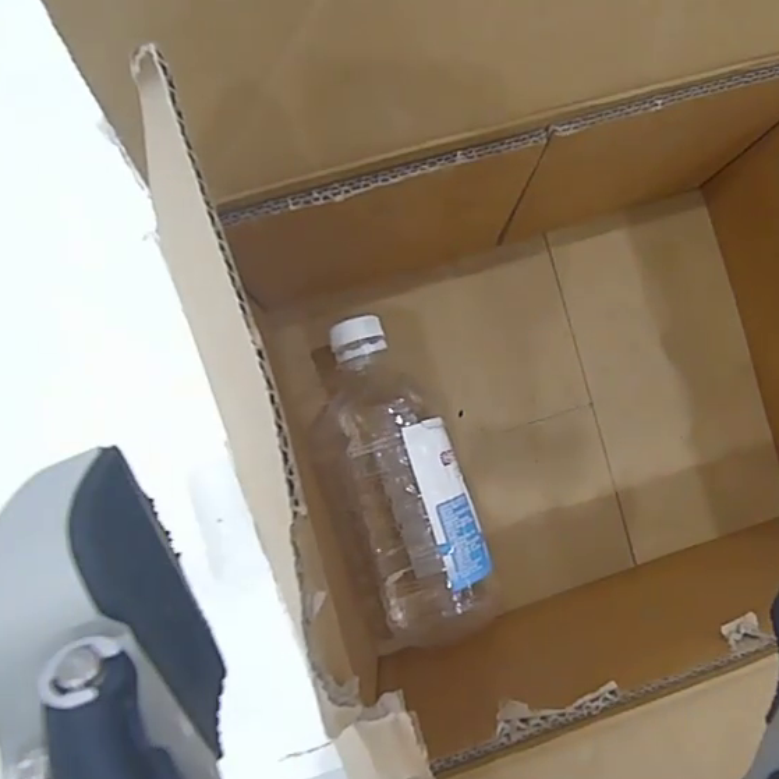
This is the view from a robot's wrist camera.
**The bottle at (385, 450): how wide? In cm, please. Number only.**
7

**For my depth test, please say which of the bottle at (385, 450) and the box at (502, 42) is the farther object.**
bottle

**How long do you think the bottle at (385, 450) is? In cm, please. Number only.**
19

